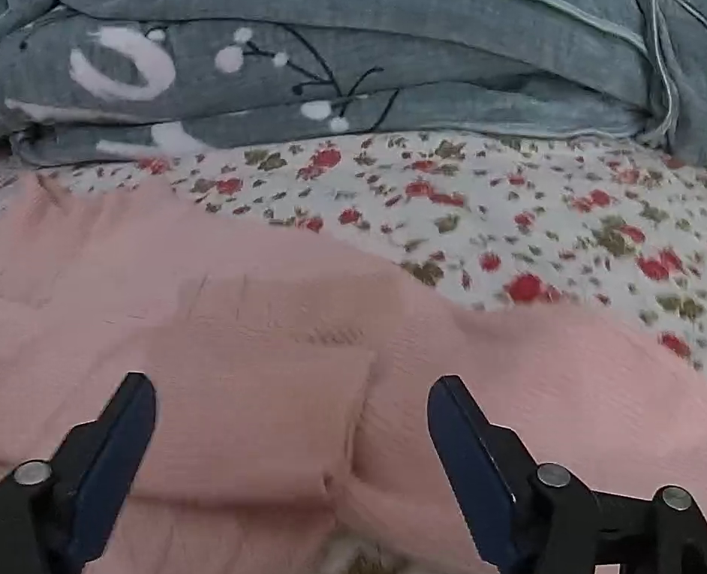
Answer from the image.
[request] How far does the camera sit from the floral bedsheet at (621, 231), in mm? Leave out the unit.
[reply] 264
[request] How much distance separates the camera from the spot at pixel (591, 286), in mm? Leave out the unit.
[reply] 228
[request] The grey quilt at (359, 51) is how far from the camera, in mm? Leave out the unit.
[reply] 316
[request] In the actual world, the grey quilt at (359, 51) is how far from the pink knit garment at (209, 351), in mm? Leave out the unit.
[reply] 247
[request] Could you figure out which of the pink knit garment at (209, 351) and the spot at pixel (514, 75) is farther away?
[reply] spot at pixel (514, 75)
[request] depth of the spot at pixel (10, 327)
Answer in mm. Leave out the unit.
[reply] 206
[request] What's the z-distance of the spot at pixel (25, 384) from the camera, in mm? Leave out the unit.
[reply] 178
